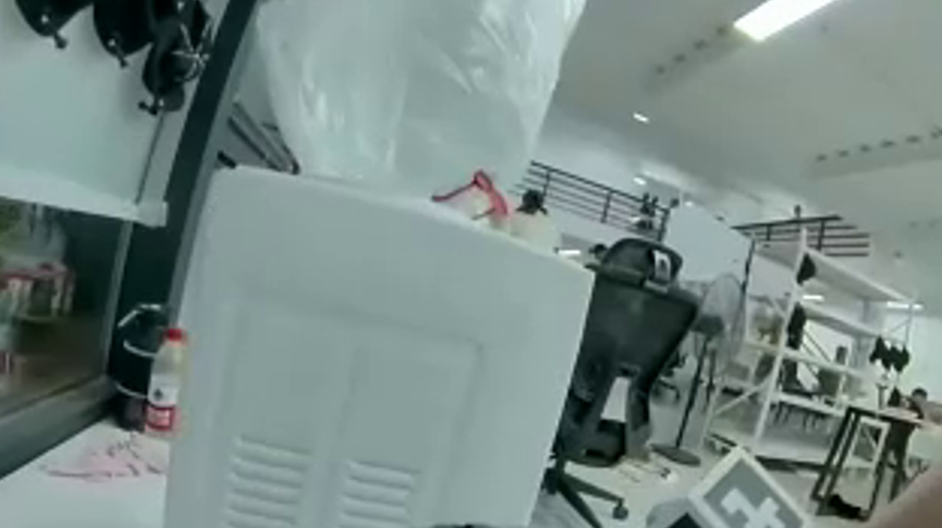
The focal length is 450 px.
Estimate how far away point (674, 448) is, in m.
3.06
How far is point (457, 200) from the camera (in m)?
0.37
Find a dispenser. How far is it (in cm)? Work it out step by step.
Pixel: (372, 393)
Edge pixels: (184, 375), (551, 436)
Span in the image = √((551 − 184)² + (436 − 375)²) = 372 px
Physical span ≈ 26.1 cm
Distance from the camera = focal length × physical span ÷ span in the image = 450 × 26.1 ÷ 372 = 31.6 cm
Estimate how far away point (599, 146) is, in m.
4.28
